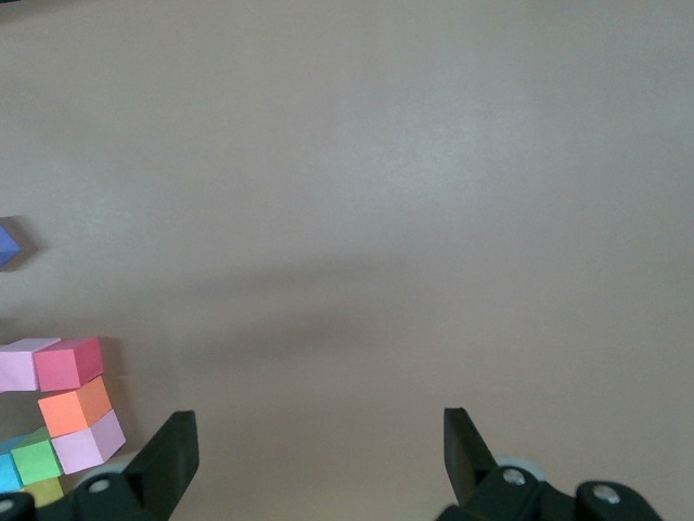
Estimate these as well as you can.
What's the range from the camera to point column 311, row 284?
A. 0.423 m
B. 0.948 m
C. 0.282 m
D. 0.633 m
D
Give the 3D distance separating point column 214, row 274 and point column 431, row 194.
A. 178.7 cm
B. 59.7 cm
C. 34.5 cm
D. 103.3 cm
C
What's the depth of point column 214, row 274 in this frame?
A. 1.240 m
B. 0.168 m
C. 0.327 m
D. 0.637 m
D
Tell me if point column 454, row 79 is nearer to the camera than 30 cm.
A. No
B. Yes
A
